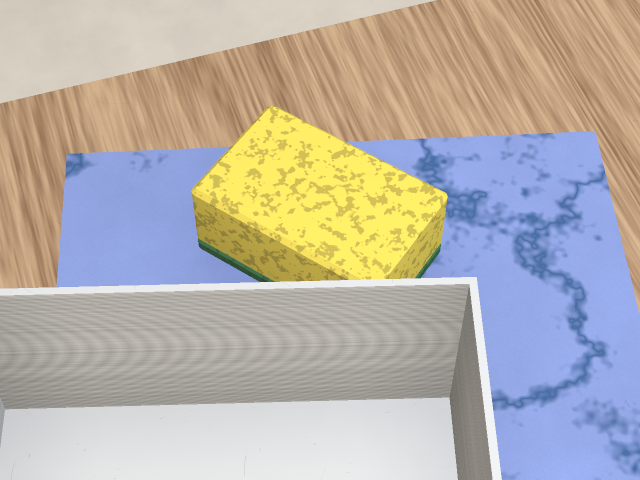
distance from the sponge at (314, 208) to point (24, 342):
13 centimetres
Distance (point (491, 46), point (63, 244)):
23 centimetres
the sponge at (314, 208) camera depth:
51 centimetres
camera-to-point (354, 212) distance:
51 centimetres
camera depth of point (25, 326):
45 centimetres
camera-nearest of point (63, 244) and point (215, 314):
point (215, 314)
